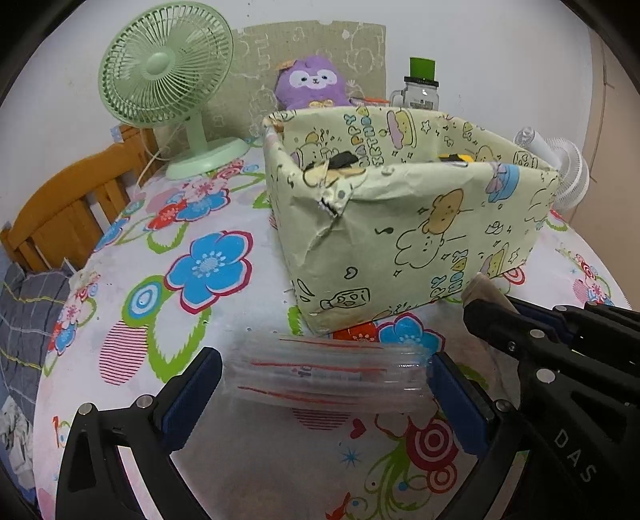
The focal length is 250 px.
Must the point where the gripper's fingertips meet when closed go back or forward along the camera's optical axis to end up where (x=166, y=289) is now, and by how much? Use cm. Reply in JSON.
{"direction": "forward", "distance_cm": 4.7}

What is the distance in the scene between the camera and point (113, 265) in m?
0.206

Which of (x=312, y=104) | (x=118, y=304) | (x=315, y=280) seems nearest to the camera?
(x=315, y=280)

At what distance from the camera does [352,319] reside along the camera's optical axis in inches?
5.19

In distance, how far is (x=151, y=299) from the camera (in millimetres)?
171

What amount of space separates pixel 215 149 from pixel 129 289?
32.2 centimetres

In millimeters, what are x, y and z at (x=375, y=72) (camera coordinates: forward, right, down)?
(411, 124, -482)

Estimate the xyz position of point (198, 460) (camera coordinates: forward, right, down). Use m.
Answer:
(0.093, -0.067, 0.097)

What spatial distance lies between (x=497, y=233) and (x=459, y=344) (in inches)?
2.81

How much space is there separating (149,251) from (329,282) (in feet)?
0.734

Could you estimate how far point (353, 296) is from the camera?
0.364ft

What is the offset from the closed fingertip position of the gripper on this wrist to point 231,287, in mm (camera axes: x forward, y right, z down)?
(45, -68, -29)

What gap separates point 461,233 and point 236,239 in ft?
0.604

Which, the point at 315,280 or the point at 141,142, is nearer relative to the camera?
the point at 315,280

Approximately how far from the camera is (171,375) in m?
0.127

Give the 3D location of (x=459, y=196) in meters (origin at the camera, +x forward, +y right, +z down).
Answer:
(0.086, 0.057, -0.035)

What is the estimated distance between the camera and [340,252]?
3.44 inches

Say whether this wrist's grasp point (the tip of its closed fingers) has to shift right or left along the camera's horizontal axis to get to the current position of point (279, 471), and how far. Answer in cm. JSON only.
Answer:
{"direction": "left", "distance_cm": 2.1}

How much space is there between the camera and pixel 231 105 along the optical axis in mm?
419

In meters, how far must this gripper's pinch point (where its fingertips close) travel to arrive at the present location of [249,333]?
0.049

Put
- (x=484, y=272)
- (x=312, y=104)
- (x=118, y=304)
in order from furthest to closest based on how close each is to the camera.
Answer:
1. (x=312, y=104)
2. (x=118, y=304)
3. (x=484, y=272)

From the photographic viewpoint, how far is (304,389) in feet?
0.373

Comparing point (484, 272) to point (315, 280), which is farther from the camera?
point (484, 272)

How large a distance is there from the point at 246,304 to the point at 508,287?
205 mm

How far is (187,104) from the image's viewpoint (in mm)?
254

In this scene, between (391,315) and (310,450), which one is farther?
(391,315)

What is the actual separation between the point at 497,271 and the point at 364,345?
0.120m
